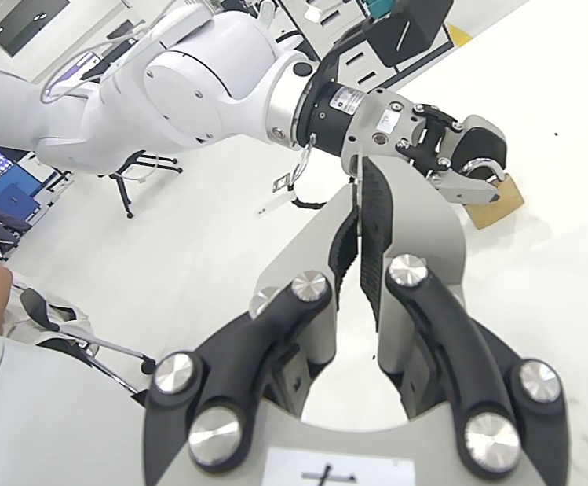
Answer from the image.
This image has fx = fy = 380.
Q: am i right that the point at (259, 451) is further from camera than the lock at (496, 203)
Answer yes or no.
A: no
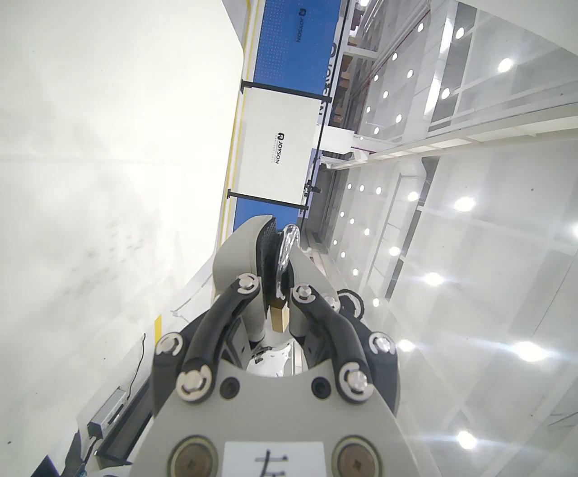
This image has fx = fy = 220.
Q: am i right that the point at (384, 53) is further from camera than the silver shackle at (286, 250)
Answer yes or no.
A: yes
